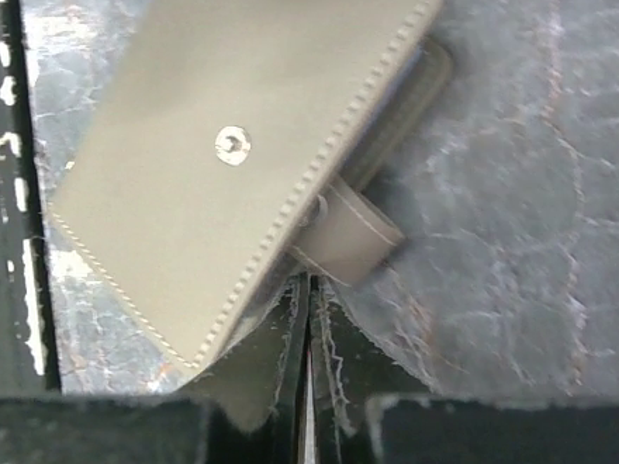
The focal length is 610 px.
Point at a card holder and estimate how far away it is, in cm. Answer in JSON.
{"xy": [275, 47], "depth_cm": 13.9}
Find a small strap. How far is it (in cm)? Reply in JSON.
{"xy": [349, 241], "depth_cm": 15.2}
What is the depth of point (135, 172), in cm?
15.7
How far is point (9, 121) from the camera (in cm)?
19.9
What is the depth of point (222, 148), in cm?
14.3
